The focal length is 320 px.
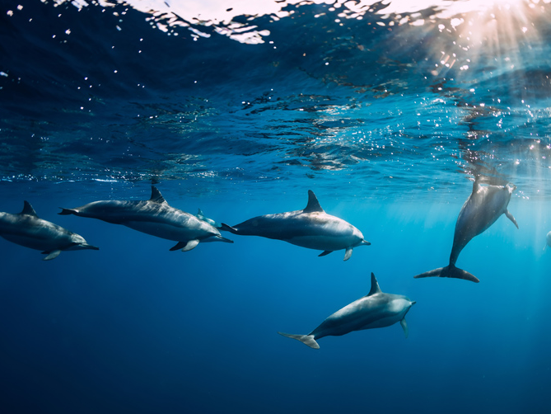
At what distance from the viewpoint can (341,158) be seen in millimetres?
16795

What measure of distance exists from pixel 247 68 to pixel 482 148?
37.2 feet

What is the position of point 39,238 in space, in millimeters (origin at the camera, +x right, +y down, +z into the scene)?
(-4234, 568, 6194)

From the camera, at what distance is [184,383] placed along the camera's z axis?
2872 cm

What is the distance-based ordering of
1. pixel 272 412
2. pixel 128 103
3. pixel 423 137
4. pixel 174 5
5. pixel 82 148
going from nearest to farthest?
pixel 174 5
pixel 128 103
pixel 423 137
pixel 82 148
pixel 272 412

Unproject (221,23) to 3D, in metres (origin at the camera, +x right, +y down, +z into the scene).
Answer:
(-1.03, -3.58, 6.32)

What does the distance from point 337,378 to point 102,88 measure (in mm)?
29330

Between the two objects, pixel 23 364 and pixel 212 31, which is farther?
pixel 23 364

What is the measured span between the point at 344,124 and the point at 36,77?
909 cm

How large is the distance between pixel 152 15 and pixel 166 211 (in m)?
3.69

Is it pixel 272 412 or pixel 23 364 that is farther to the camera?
pixel 23 364

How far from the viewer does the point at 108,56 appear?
7666 mm

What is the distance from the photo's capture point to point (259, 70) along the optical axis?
8025mm

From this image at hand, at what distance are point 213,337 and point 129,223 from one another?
4589 centimetres

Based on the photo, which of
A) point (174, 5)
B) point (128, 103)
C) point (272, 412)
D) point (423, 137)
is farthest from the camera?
point (272, 412)

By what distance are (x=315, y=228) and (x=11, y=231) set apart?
5.44 meters

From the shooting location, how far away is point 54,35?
6950mm

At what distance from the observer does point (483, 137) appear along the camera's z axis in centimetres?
1200

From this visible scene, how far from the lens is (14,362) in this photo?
1225 inches

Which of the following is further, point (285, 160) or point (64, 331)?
point (64, 331)

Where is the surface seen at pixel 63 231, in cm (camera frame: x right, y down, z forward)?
(-388, 44, 629)

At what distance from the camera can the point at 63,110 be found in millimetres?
10876

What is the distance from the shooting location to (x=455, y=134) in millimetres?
11874
